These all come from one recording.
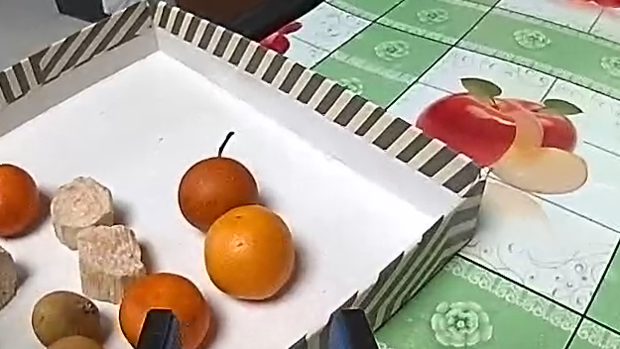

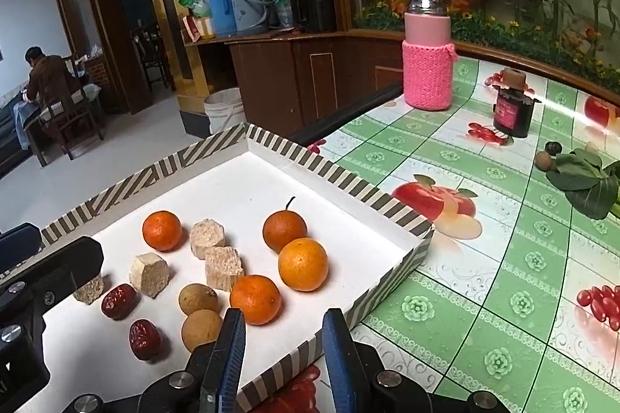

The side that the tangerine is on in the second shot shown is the left.
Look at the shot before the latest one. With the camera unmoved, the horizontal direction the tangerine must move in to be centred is right.
